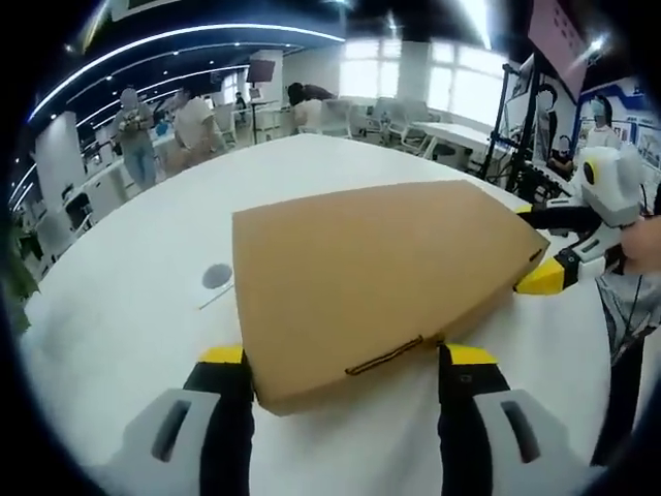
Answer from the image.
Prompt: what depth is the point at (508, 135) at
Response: That's 105.5 centimeters.

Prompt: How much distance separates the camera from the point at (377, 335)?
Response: Looks like 10.0 centimeters.

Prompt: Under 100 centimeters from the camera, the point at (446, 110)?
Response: nope

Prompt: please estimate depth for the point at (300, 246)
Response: 14.5 centimeters or so.

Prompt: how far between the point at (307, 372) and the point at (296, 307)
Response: 3.6 centimeters or so.

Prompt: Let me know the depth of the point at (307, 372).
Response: Close to 8.6 centimeters.

